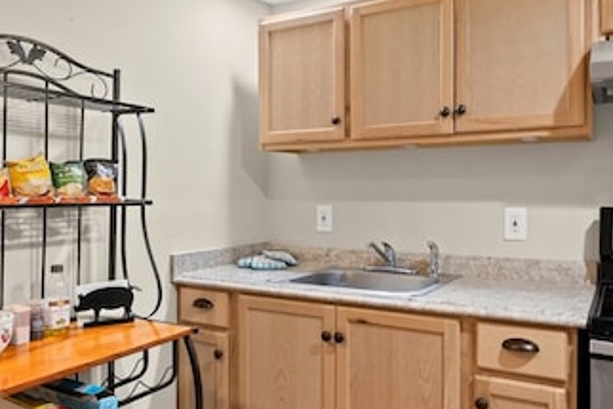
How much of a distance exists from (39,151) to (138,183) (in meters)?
0.43

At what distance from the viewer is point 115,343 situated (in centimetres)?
162

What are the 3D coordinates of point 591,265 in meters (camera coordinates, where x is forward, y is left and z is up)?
(2.09, -1.12, -0.23)

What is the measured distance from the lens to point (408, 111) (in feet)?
7.03

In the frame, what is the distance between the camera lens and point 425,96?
2.10 metres

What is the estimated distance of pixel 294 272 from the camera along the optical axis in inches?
99.0

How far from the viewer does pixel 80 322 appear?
6.00 ft

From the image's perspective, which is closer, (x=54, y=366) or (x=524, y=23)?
(x=54, y=366)

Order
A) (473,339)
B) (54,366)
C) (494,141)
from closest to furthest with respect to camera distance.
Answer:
(54,366) → (473,339) → (494,141)

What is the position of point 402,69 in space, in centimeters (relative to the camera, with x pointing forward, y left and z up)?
(214, -39, 55)

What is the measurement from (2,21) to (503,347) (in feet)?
6.19

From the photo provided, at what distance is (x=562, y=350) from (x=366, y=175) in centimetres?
127

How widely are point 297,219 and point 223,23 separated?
3.49ft

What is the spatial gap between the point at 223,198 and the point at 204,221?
0.58ft

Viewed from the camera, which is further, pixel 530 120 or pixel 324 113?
pixel 324 113

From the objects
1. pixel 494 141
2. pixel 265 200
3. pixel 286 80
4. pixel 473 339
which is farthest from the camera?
pixel 265 200

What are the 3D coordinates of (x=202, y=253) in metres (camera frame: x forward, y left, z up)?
(2.50, 0.47, -0.22)

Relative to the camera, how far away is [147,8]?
2209 mm

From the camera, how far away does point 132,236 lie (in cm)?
218

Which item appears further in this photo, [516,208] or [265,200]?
[265,200]

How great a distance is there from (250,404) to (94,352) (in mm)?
867

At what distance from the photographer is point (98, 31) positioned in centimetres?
202

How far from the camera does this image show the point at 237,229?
2.74 metres
